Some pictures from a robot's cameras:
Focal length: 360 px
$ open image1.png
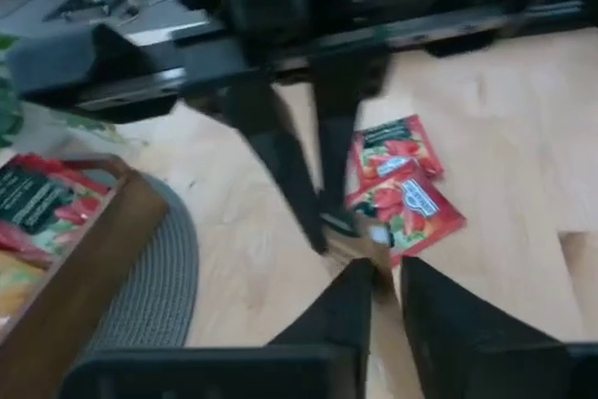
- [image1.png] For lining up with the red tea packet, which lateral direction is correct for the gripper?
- Right
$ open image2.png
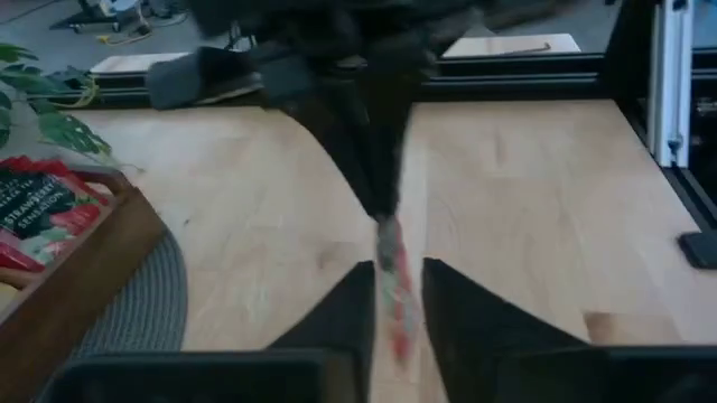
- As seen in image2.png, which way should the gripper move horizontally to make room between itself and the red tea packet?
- Right
